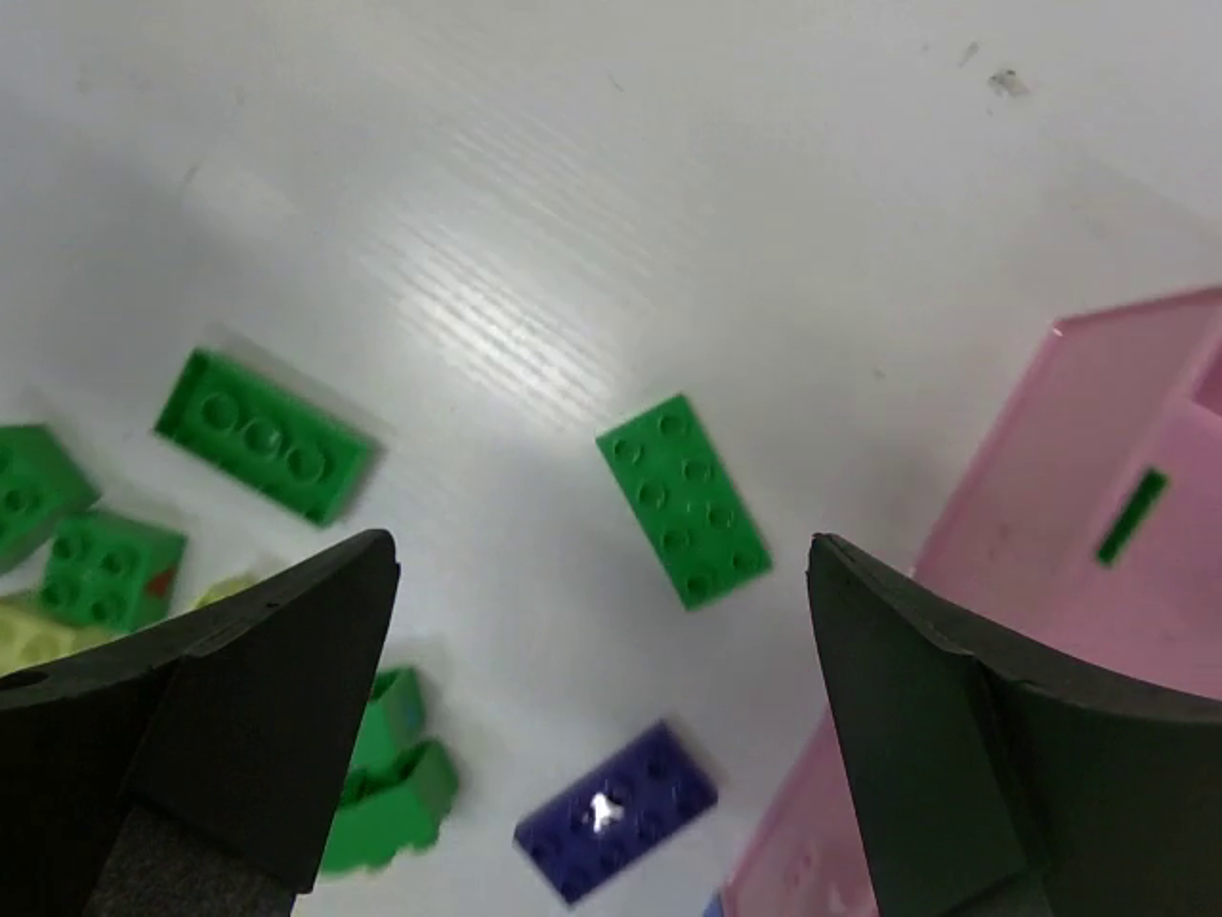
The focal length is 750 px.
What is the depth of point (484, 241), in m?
0.242
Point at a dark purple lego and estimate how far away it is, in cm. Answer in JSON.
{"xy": [646, 791], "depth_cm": 24.7}
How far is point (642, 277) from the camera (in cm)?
24.2
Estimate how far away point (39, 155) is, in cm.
24.4
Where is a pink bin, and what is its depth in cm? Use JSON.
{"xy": [1075, 535], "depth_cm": 17.4}
